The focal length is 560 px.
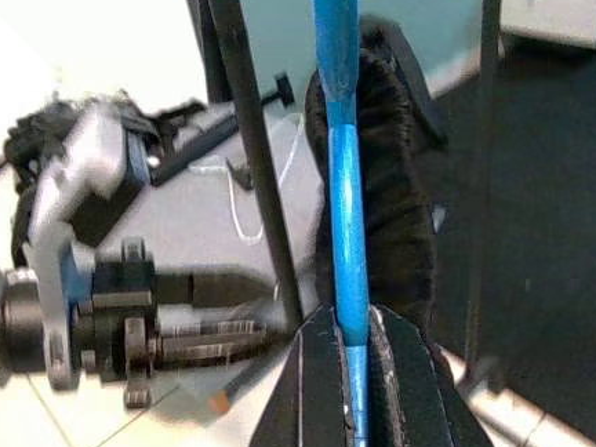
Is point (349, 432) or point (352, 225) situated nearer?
point (349, 432)

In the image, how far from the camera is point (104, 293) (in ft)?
0.929

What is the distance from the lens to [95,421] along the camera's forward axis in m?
1.075

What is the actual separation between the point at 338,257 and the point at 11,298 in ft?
0.760

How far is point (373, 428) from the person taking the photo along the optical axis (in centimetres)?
7.8

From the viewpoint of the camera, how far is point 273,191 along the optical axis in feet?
1.228

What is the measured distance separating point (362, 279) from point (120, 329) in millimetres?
214

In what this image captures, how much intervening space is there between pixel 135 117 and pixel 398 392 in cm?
106.6

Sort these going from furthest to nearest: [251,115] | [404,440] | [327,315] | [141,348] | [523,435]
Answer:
[523,435] > [251,115] > [141,348] > [327,315] > [404,440]

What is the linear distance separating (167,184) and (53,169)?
78.1 cm

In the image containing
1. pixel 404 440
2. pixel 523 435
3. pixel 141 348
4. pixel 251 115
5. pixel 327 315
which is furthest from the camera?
pixel 523 435

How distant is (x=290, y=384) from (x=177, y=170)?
973mm

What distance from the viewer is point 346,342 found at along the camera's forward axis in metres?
0.093

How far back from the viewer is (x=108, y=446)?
3.366ft

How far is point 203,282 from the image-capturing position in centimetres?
32.8

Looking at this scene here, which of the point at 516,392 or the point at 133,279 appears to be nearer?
the point at 133,279

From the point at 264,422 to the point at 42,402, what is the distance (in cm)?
125.0

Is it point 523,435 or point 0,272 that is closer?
point 0,272

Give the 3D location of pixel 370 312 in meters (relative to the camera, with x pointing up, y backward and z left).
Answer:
(-0.016, -0.097, -0.013)

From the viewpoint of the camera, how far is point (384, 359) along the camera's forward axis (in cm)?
8.3

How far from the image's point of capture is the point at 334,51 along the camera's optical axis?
0.101 meters

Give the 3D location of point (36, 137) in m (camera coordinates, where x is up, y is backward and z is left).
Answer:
(0.159, -1.043, 0.483)

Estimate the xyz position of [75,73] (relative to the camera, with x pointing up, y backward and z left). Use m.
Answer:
(0.292, -1.108, 0.435)
